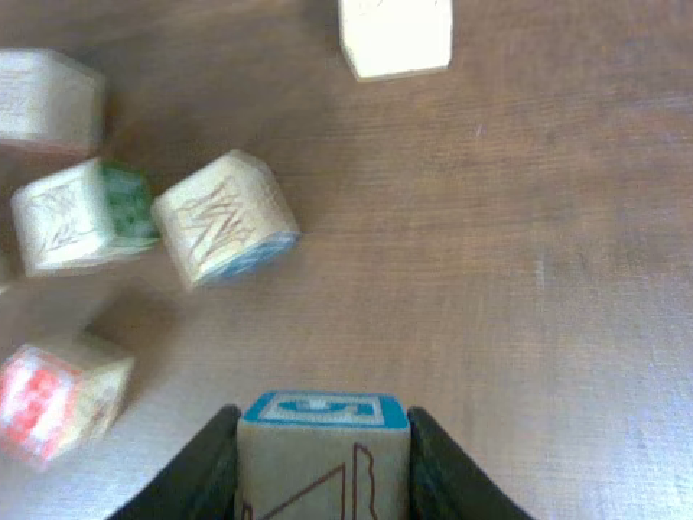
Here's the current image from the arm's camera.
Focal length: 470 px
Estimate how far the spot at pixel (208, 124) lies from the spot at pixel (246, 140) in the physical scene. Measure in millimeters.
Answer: 17 millimeters
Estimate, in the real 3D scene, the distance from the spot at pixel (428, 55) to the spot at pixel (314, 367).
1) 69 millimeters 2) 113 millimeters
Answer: 2
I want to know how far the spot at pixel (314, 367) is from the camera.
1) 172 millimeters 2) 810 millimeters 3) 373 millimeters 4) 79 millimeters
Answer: 1
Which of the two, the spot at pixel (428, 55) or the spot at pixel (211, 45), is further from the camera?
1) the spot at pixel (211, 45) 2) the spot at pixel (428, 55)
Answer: 1
